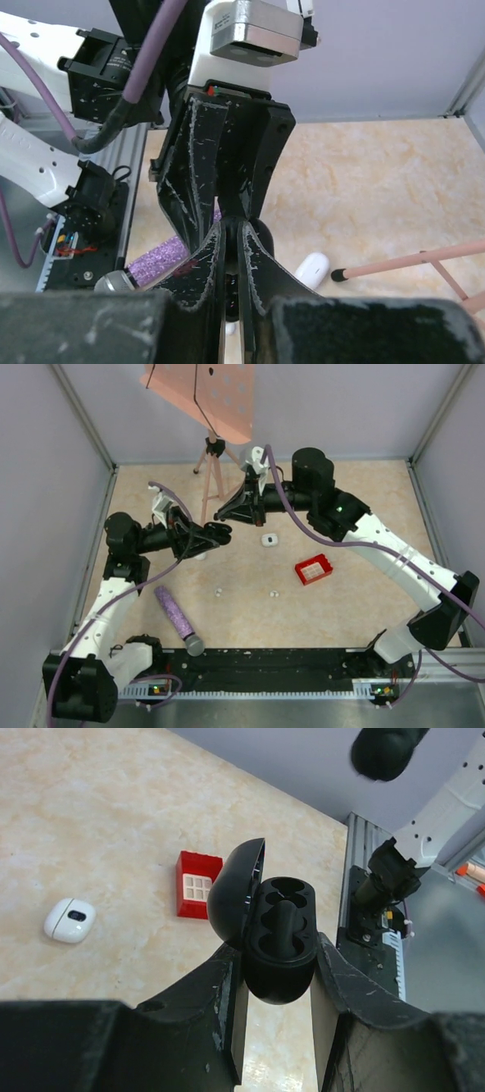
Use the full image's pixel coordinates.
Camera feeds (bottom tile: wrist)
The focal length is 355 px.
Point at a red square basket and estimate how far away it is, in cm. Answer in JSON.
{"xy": [196, 883], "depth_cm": 53.5}
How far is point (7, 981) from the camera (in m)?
0.351
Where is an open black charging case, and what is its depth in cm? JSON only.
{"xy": [278, 935], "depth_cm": 11.2}
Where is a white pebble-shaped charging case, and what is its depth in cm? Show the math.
Pixel: (70, 920)
Endpoints: (59, 941), (79, 900)
Span in the image = sqrt((79 - 59)^2 + (941 - 900)^2) = 46 px
Actual span: about 5.1 cm
Depth = focal length * actual span / span in the image = 355 * 5.1 / 46 = 39.4 cm
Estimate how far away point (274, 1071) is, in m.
0.411
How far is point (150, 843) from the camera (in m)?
0.546
